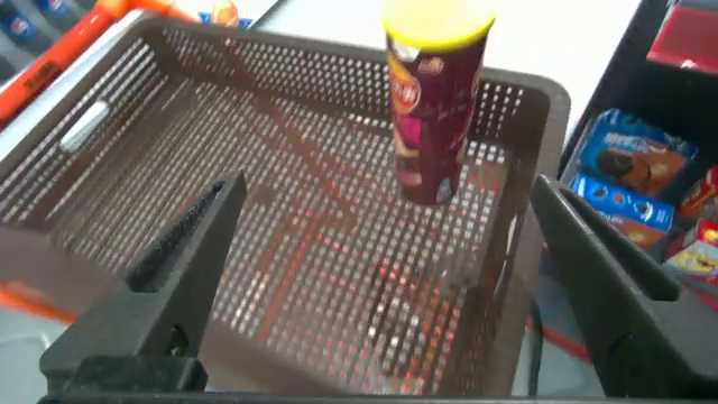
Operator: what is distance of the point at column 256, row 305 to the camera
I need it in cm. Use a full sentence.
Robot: From the lens, the point at column 256, row 305 is about 35.1 cm away.
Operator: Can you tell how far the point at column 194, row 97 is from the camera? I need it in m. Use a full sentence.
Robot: The estimated depth of the point at column 194, row 97 from the camera is 0.493 m.
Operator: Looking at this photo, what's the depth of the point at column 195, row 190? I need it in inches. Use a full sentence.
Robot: The camera sees the point at column 195, row 190 at a depth of 16.6 in.
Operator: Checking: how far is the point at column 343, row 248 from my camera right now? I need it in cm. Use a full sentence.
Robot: The depth of the point at column 343, row 248 is 36.8 cm.
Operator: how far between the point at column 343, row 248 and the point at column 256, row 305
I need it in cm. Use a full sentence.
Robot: As the crow flies, the point at column 343, row 248 to the point at column 256, row 305 is 10.0 cm.
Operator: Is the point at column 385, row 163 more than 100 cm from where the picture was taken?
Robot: no
